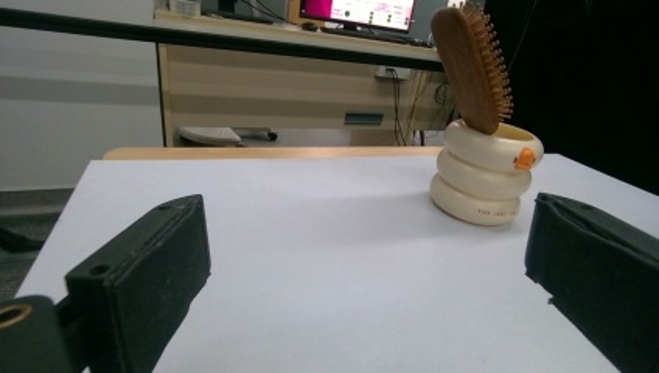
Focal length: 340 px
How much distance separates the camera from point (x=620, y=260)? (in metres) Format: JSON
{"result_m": 0.065}

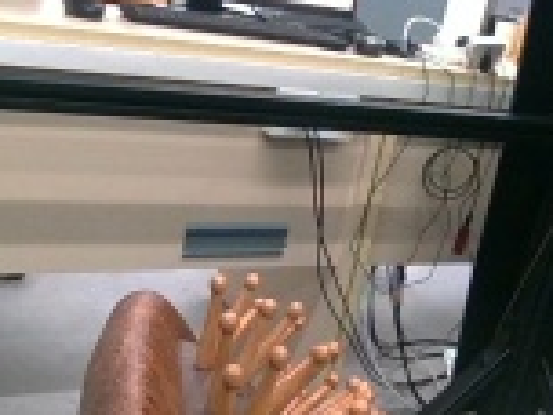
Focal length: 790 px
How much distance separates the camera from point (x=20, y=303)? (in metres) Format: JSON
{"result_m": 1.862}

